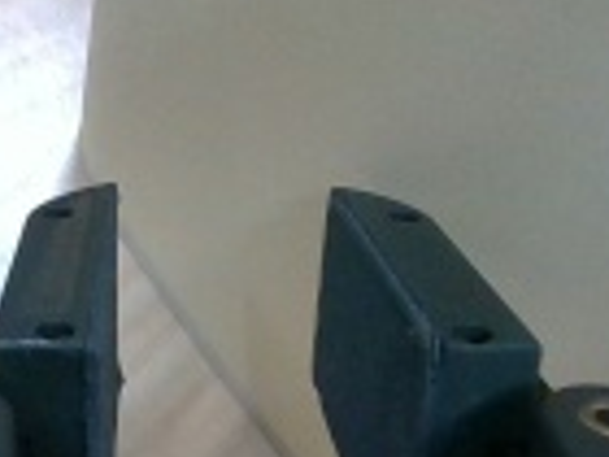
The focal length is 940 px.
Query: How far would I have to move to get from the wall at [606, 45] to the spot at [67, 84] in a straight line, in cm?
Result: They're about 12 centimeters apart.
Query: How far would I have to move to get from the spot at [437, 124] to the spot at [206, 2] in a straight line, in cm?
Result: They're about 4 centimeters apart.
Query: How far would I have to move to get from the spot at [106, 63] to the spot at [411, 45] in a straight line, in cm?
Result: They're about 8 centimeters apart.
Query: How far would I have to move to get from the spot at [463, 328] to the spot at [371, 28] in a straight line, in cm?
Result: They're about 3 centimeters apart.
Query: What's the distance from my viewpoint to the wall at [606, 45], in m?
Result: 0.08 meters or so.
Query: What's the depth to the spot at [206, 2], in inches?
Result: It's about 5 inches away.
